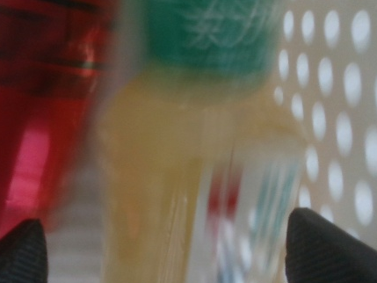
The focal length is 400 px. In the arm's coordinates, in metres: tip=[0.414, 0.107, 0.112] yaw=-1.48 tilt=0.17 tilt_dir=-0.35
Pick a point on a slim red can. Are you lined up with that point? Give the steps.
Slim red can: at (8, 117)
Spot straight below the gripper: (152, 160)
Error right in the image ≈ -0.068 m
Error up in the image ≈ 0.028 m
Image right, in the arm's axes = (cos(yaw), sin(yaw)) = (cos(-1.48), sin(-1.48)) = (0.091, -0.996)
Image up, in the arm's axes = (-sin(yaw), cos(yaw)) = (0.996, 0.091)
Move = error right * image right + error up * image up = -0.068 * (0.091, -0.996) + 0.028 * (0.996, 0.091) = (0.022, 0.070) m
Target = tip + move = (0.414, 0.107) + (0.022, 0.070) = (0.436, 0.177) m
Length of the move = sqrt(0.022^2 + 0.070^2) = 0.073 m
Lined up (within 0.02 m)? 0.073 >= 0.02, so no
